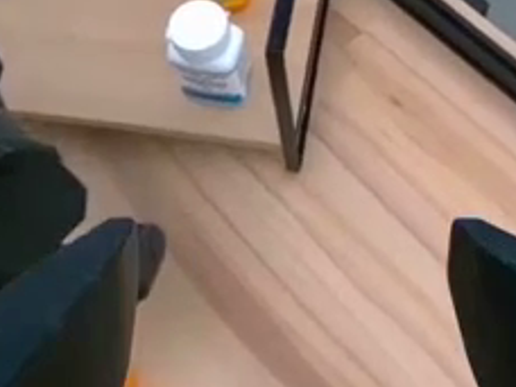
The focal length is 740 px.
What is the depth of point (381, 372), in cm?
49.7
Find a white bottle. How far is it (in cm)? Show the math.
Position in the image: (204, 39)
Opposite edges: (168, 53), (245, 53)
Span in pixels = 245 - 168 = 77 px
Physical span ~ 5.2 cm
Depth = focal length * physical span / span in pixels = 740 * 5.2 / 77 = 50.0 cm
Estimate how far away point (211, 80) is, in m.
0.51
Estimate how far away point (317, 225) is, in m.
0.55
